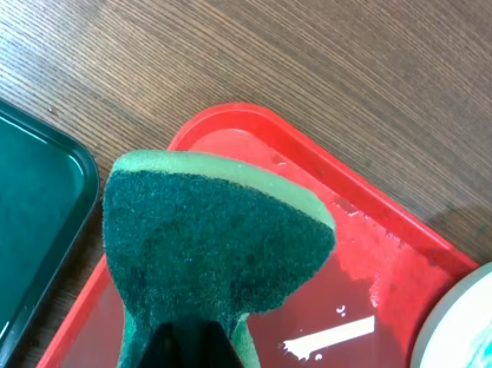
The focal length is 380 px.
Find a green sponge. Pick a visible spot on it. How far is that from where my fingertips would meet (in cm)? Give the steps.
Where the fingertips would meet: at (188, 343), depth ≈ 9.5 cm
Green sponge: at (221, 235), depth ≈ 9.1 cm
Forward = object depth - fingertip depth = 9.1 - 9.5 = -0.4 cm
Right of the fingertips ≈ 0.8 cm
Down from the fingertips ≈ -2.7 cm
Distance = √(forward² + right² + down²) = √((-0.4)² + 0.8² + (-2.7)²) = 2.8 cm
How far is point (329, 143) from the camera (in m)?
0.268
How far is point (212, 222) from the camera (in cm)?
8.9
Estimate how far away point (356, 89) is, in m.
0.268
